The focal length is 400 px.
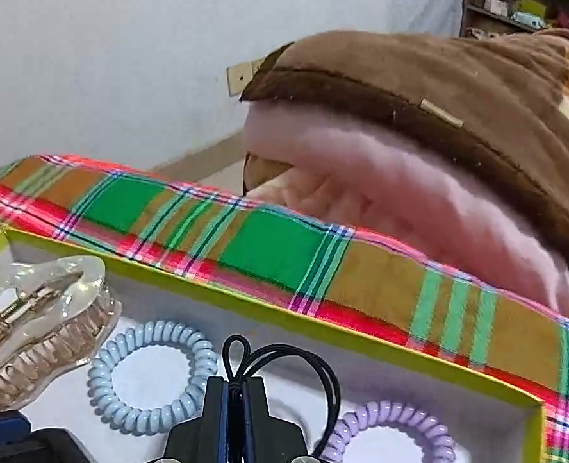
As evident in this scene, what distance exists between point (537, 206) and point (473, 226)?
0.200 ft

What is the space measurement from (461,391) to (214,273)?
5.08 inches

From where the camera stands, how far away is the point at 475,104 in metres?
0.33

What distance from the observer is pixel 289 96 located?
37.7 centimetres

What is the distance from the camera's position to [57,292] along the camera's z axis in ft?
0.47

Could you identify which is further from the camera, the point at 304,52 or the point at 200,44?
the point at 200,44

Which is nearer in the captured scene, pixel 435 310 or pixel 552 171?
pixel 435 310

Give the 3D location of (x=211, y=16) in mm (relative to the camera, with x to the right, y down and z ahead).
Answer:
(-168, -570, 917)

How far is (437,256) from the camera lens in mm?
313

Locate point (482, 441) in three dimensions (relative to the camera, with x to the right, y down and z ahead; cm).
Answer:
(8.0, 7.6, 12.3)

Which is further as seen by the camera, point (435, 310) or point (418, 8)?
point (418, 8)

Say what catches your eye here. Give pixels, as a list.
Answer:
- purple spiral tie (399, 437)
- blue spiral hair tie (150, 376)
- thin black elastic cord (278, 364)

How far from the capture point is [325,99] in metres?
0.35

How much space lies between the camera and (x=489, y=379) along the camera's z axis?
11.7 cm

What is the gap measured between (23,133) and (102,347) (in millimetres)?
798

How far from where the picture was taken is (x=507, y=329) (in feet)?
0.55

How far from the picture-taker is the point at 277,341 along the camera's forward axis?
148mm

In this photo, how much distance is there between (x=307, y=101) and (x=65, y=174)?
8.99 inches
